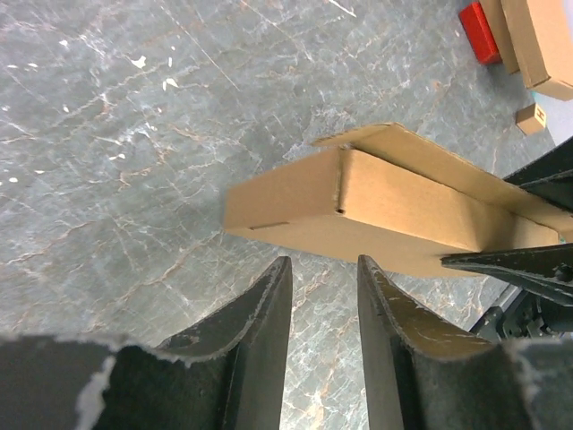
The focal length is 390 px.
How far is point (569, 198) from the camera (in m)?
0.210
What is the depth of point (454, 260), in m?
0.227
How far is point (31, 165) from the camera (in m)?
0.231
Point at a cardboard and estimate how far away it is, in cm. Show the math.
Pixel: (532, 116)
Edges: (518, 126), (544, 113)
Span in the image = sqrt((544 - 518)^2 + (126 - 113)^2) = 29 px
Real span: about 4.1 cm
Distance from the camera = focal length * real span / span in the image = 390 * 4.1 / 29 = 55.1 cm
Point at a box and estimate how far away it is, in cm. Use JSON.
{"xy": [384, 197], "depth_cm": 17.6}
